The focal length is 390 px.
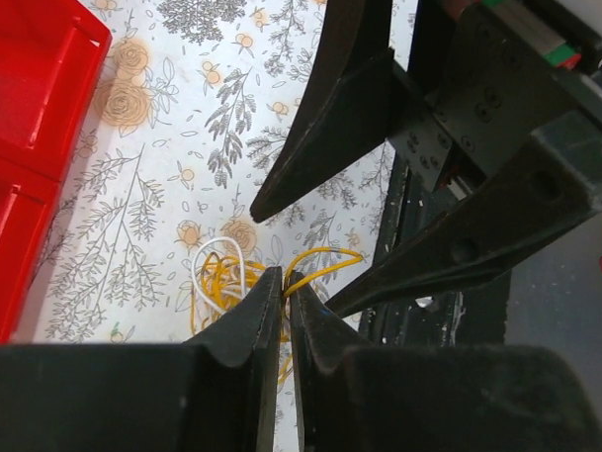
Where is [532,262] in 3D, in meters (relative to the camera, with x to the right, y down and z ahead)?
(0.225, 0.036, 0.381)

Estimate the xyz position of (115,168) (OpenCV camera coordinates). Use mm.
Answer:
(-142, -44, 291)

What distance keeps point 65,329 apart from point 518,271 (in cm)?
39.1

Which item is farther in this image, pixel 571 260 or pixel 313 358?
pixel 571 260

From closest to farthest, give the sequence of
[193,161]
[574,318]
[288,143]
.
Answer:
[288,143], [193,161], [574,318]

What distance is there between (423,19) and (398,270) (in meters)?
0.091

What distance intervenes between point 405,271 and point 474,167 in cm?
6.3

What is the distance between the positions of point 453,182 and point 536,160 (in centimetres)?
8.8

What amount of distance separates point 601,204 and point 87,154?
308 mm

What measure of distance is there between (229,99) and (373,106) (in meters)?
0.193

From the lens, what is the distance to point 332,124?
159 millimetres

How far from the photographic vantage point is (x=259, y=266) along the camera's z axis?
0.307 m

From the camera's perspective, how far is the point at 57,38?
0.911ft

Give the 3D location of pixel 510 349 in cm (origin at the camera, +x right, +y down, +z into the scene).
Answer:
(1.9, 1.1, 3.5)

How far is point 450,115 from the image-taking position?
0.453 feet

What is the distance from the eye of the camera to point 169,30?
1.064 feet

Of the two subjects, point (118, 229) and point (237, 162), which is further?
point (237, 162)

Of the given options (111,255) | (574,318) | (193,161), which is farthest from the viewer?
(574,318)

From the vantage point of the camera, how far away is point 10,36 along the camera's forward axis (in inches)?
11.16

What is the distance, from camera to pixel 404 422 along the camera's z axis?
0.103ft

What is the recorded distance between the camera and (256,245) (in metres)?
0.310

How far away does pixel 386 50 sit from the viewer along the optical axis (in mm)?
143

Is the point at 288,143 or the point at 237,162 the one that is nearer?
the point at 288,143
